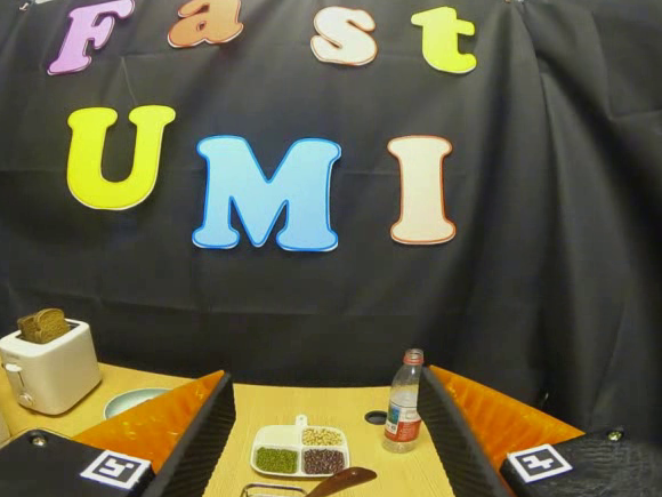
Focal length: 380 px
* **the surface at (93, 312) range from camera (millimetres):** 811
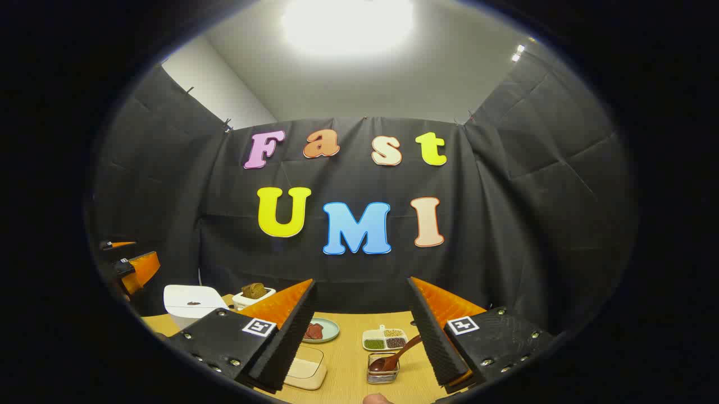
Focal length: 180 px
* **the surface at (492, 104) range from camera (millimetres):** 750
